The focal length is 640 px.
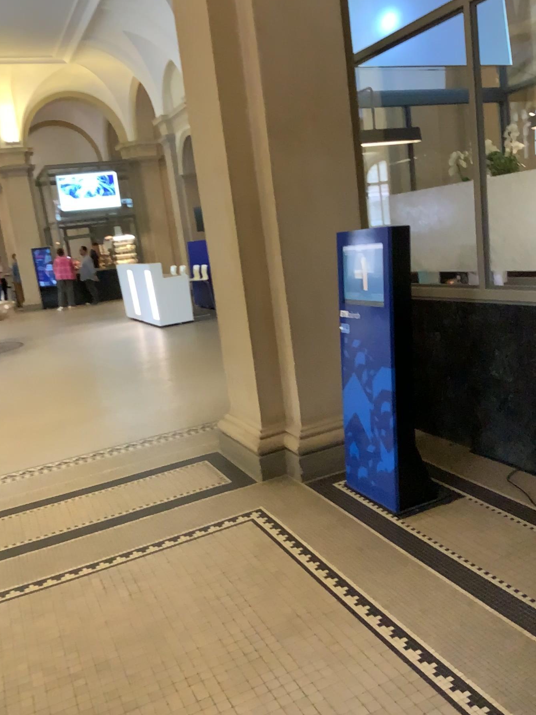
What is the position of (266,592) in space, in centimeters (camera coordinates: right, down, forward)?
(-1, 97, 263)

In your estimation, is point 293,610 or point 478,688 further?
point 293,610

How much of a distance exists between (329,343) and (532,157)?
1.58 m

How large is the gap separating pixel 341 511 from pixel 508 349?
1269 millimetres

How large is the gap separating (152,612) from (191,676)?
1.50ft

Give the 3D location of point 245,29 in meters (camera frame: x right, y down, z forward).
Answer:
(-0.12, -1.79, 3.51)

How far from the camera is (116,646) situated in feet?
7.88

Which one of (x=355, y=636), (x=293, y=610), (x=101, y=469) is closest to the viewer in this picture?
(x=355, y=636)

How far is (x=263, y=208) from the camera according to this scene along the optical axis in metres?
3.61

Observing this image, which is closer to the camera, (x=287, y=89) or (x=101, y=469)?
(x=287, y=89)

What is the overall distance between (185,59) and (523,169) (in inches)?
78.7

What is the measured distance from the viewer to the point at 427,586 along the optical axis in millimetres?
2520

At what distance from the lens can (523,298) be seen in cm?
333

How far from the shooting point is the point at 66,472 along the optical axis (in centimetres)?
437

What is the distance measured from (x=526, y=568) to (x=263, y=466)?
1712 mm

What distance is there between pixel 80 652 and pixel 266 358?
1.93 meters

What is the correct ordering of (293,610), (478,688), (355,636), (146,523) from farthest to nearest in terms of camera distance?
(146,523), (293,610), (355,636), (478,688)

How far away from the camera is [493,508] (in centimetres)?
310

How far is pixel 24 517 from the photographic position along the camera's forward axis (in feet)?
12.1

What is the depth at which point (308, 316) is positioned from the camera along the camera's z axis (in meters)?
3.76

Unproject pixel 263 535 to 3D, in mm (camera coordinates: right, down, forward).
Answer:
(-22, 871, 3131)

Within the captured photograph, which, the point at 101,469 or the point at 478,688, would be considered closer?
the point at 478,688

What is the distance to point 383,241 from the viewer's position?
305cm
